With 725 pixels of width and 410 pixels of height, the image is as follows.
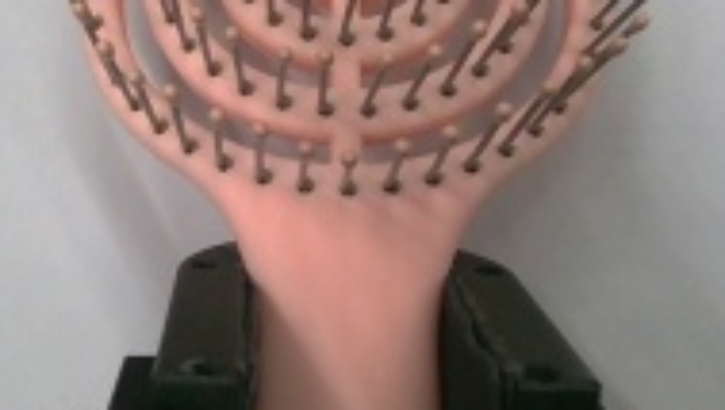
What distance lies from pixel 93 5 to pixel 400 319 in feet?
0.154

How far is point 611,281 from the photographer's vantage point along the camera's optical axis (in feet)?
0.398

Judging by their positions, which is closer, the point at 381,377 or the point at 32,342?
the point at 381,377

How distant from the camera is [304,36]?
8.9 cm

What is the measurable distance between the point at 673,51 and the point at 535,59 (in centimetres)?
4.3

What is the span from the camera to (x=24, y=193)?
12.1cm

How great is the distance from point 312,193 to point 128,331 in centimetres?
4.5

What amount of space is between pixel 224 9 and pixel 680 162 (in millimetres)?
72

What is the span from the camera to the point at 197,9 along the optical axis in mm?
86

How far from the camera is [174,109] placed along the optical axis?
0.086 m

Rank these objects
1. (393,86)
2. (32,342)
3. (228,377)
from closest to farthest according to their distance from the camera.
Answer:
(228,377), (393,86), (32,342)

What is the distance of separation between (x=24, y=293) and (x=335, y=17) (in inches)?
2.49

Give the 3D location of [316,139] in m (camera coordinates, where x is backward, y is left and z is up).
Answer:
(-0.089, 0.005, 0.007)

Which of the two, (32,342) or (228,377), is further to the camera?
(32,342)

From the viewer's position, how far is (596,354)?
0.119 m

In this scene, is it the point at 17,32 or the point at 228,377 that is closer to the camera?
the point at 228,377

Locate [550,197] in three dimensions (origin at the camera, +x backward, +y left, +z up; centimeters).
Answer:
(-12.4, -2.6, 0.1)

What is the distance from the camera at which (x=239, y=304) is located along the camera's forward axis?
3.25 inches

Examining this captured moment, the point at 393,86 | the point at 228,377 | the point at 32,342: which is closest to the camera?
the point at 228,377

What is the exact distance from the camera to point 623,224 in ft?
0.405

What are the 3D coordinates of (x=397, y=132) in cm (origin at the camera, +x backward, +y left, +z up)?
(-9.0, -0.3, 0.8)

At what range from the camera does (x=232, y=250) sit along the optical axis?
99 mm

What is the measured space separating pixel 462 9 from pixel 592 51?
0.050 feet
